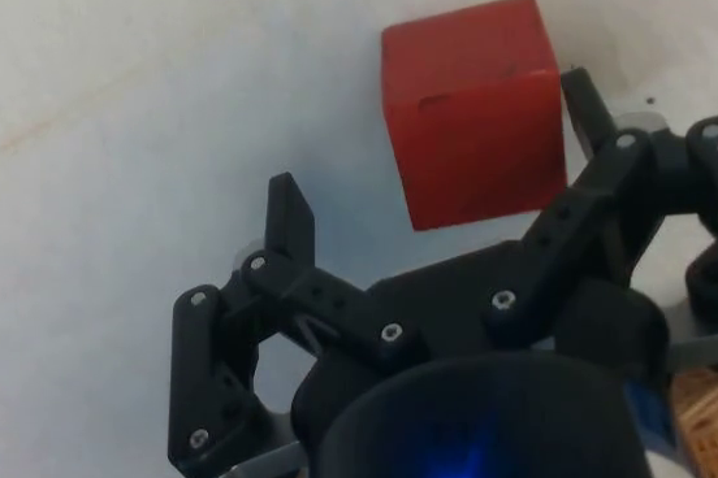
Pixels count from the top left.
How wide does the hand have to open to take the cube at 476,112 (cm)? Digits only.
4.7
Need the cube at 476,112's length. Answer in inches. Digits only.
2.6
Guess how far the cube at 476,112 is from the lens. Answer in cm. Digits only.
21.7
